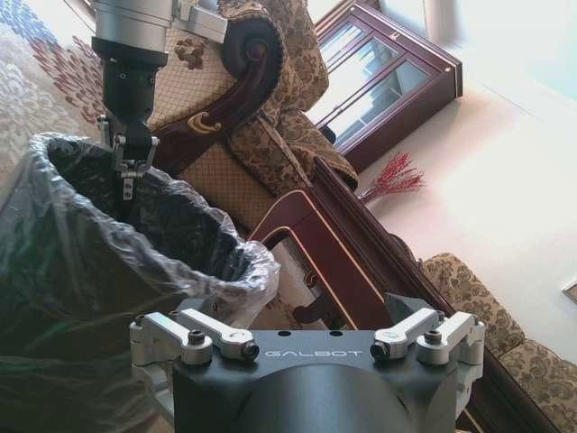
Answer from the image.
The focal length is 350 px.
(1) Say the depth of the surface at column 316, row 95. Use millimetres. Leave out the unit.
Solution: 2155
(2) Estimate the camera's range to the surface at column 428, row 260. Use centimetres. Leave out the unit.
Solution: 259.4
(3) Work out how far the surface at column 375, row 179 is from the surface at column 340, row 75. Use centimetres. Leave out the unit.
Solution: 121.6
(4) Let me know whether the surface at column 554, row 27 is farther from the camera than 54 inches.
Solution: Yes.
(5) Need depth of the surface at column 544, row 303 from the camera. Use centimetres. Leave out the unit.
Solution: 241.2
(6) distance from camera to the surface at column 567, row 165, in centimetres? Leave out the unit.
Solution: 268.9
